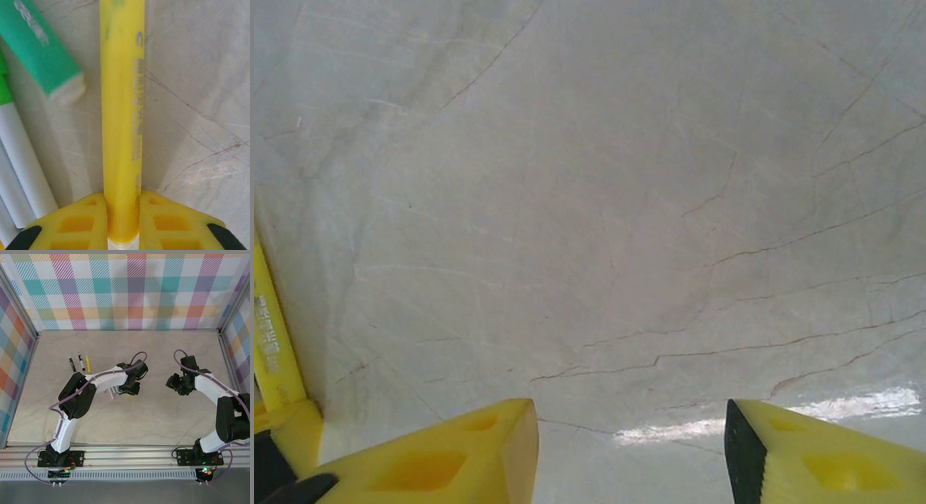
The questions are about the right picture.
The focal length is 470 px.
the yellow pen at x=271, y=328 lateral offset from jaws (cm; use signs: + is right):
-16
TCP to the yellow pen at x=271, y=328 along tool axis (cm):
10
